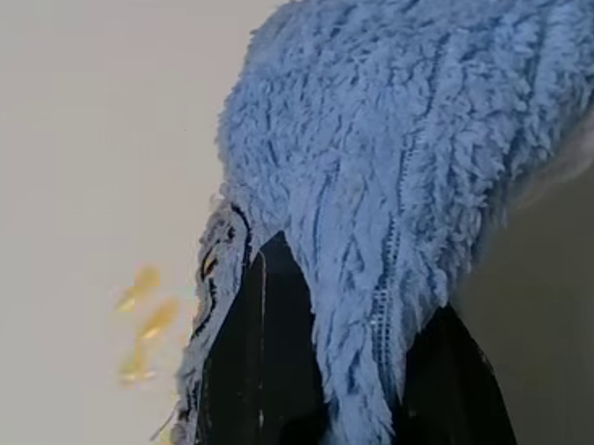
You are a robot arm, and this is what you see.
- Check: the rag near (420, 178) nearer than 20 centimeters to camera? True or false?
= true
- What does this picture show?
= A fluffy blue cloth is held at a black gripper over a pale surface with some blurry yellow spots on it.
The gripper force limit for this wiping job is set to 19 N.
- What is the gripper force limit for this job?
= The gripper force limit is 19 N.
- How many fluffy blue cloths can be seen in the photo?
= There is one fluffy blue cloth.
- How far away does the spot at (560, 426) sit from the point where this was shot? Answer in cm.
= 16.4
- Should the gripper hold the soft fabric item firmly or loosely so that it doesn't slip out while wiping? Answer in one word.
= Firmly
